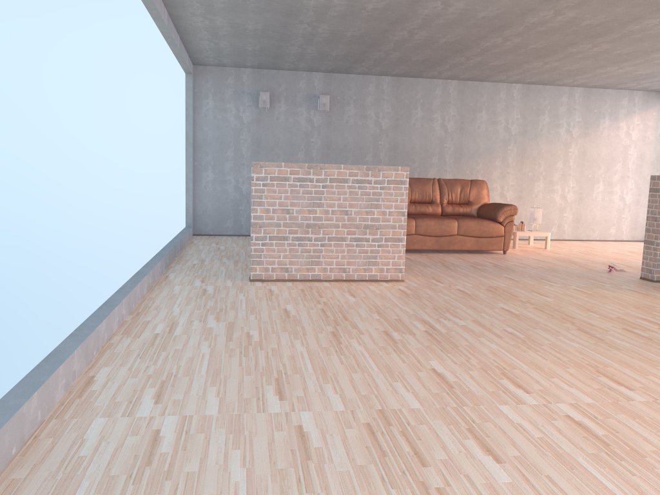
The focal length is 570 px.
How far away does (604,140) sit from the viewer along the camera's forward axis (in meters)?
9.32

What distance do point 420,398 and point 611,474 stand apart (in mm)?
817

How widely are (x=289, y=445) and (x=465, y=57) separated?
20.5ft

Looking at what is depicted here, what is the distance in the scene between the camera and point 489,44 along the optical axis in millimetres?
6406

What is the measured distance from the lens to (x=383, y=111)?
8.73m

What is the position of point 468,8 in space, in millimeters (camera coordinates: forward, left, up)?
(5078, -1228, 2127)

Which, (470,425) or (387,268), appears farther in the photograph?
(387,268)

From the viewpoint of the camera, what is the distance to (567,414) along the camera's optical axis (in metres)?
2.39

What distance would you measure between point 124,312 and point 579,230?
26.2 ft

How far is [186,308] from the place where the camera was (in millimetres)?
4029

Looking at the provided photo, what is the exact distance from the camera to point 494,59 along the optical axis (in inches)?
284

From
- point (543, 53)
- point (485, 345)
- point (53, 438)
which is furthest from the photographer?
point (543, 53)

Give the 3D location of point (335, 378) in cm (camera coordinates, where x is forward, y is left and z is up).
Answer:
(274, -3, -63)

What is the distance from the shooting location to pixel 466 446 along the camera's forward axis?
207cm

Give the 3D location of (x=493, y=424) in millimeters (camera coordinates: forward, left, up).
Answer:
(2273, -650, -704)

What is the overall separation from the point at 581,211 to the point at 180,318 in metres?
7.73

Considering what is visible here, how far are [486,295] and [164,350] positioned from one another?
2793 mm

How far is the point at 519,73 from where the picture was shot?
8.13 metres

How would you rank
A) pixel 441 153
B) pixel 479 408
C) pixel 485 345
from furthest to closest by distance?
pixel 441 153
pixel 485 345
pixel 479 408

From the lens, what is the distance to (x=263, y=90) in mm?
8258

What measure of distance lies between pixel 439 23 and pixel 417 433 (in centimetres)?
457

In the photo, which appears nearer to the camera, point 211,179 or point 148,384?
point 148,384

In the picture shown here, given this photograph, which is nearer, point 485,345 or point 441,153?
point 485,345
